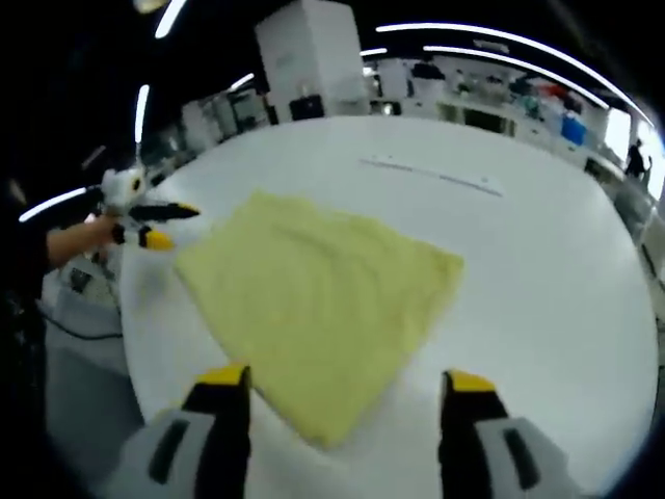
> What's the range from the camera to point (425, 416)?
approximately 12.2 centimetres
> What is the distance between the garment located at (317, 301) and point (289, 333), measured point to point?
approximately 3.9 centimetres
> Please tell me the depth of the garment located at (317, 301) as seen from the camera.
approximately 20.3 centimetres
